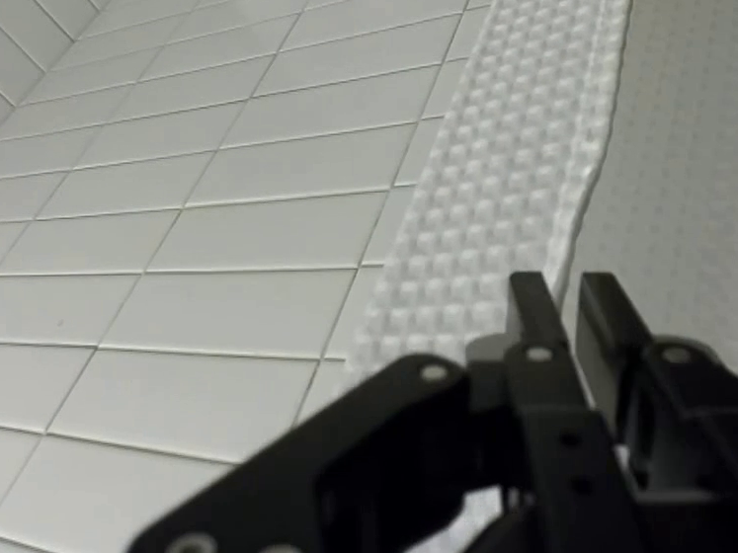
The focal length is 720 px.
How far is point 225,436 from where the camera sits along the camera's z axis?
0.487 metres

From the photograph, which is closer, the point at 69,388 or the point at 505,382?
the point at 505,382

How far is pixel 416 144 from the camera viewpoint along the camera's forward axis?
0.578 metres

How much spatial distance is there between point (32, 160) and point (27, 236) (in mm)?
163

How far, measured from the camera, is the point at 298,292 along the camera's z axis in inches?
21.12

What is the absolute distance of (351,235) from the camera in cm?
54.9

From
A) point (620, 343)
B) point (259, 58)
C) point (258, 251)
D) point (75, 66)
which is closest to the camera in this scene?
point (620, 343)

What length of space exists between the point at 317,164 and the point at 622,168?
374mm

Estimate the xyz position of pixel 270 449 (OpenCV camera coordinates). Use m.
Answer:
(-0.013, 0.024, 0.102)

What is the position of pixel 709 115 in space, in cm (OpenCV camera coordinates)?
(14.1, -6.7, 28.6)

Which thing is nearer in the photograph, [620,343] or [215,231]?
[620,343]

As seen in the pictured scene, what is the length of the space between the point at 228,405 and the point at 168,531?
424 millimetres

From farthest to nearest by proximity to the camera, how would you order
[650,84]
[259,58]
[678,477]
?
[259,58], [650,84], [678,477]

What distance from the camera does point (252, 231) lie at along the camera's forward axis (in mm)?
610

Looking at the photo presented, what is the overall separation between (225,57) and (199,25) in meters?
0.138

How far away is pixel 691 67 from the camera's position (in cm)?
30.3

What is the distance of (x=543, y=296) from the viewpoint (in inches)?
5.93

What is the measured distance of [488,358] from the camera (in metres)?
0.135

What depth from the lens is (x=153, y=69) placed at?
923mm

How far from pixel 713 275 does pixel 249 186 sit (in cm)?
47.3

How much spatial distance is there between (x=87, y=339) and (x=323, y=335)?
238 millimetres

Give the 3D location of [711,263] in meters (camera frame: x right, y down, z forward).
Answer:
(0.124, -0.005, 0.252)
